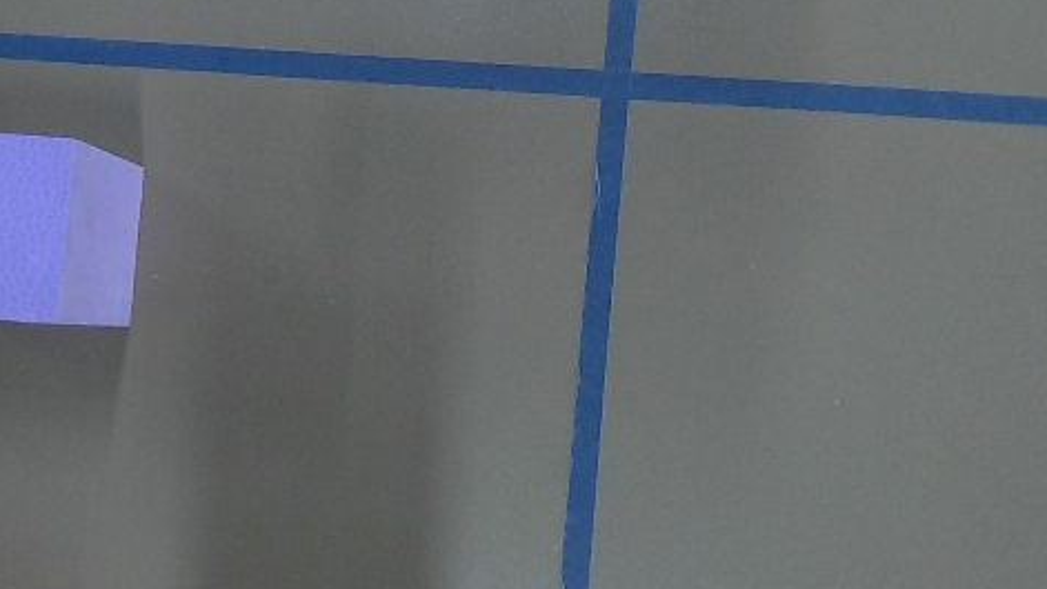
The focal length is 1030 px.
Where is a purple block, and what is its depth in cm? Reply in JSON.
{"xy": [12, 225], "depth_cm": 33.1}
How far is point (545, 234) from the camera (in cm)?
37.6
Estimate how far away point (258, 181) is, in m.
0.386
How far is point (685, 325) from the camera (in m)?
0.370
